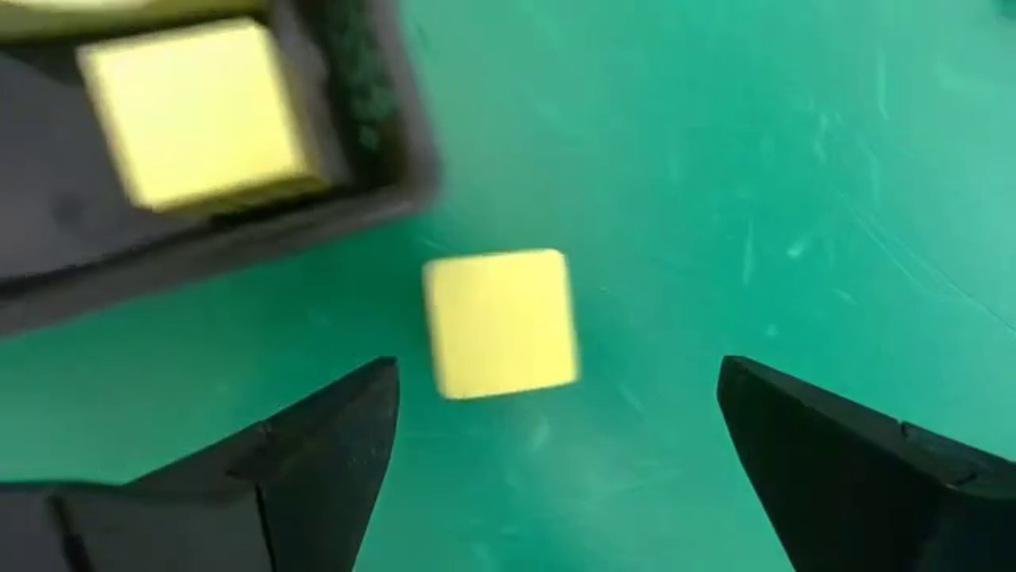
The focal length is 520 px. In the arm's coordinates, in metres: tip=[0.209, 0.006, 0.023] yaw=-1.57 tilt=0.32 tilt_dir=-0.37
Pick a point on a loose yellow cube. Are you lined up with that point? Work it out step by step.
Loose yellow cube: pixel (500, 323)
Where the gripper would land: (561, 378)
Gap right in the image: about -0.014 m
Gap up in the image: about 0.013 m
Image right, in the arm's axes = (cos(yaw), sin(yaw)) = (cos(-1.57), sin(-1.57)) = (0.001, -1.000)
Image up, in the arm's axes = (-sin(yaw), cos(yaw)) = (1.000, 0.001)
Move = gap right * image right + gap up * image up = -0.014 * (0.001, -1.000) + 0.013 * (1.000, 0.001) = (0.013, 0.014) m
Goal = tip + move = (0.209, 0.006) + (0.013, 0.014) = (0.222, 0.020) m
Length of the move = sqrt(0.013^2 + 0.014^2) = 0.019 m
Lined up (within 0.02 m)? 0.019 < 0.02, so yes
